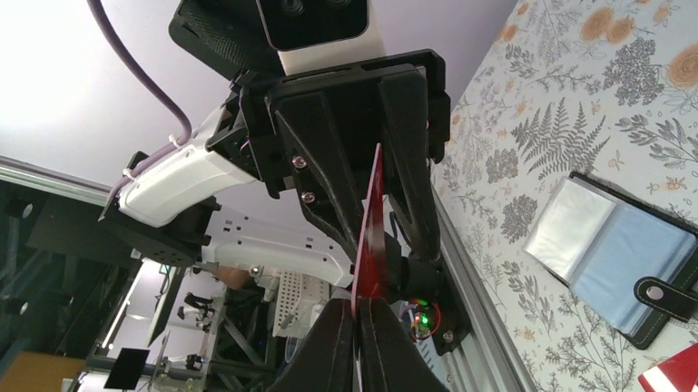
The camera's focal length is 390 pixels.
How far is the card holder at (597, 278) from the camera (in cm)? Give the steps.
Actual size ≈ 10.2 cm
Edges: (594, 309), (647, 205)
Apparent size = √((647 − 594)² + (309 − 205)²) = 117 px
Depth = focal length × actual size / apparent size = 390 × 10.2 / 117 = 34.0 cm
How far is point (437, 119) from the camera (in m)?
0.21
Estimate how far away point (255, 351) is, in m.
3.39
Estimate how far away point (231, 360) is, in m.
3.39
